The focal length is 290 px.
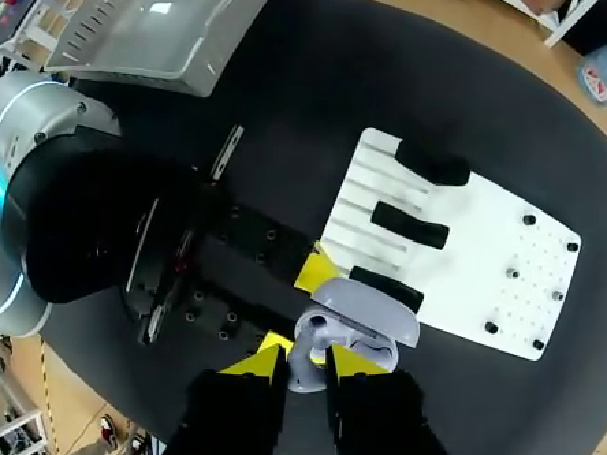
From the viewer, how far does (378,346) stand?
0.116 meters

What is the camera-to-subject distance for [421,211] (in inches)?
10.08

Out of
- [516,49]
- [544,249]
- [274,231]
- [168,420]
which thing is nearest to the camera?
[274,231]

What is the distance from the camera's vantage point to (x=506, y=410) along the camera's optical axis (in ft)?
0.771

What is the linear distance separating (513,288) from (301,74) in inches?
12.69

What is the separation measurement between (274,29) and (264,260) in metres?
0.305

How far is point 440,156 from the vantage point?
0.263 m

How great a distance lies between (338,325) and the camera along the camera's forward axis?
119 mm

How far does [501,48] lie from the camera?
3.076ft

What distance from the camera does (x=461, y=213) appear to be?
0.821ft

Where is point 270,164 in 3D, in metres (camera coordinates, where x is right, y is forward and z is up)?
(-0.034, 0.286, 0.063)

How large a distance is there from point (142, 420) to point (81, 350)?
144 mm

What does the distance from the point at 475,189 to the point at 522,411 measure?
0.965ft

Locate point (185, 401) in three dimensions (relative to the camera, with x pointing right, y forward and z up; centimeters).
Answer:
(-15.0, 29.1, -21.3)

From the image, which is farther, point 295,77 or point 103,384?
point 103,384

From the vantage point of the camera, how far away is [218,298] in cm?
13.7

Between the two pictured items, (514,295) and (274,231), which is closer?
(274,231)

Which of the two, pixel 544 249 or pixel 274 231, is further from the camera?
pixel 544 249

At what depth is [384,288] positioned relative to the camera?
0.240m

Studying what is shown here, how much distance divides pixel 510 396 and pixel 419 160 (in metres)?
0.300

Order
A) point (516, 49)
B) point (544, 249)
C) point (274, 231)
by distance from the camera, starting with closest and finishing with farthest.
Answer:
1. point (274, 231)
2. point (544, 249)
3. point (516, 49)

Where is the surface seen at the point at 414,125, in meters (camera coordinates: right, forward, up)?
(0.112, 0.268, 0.106)

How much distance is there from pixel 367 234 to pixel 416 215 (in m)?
0.051
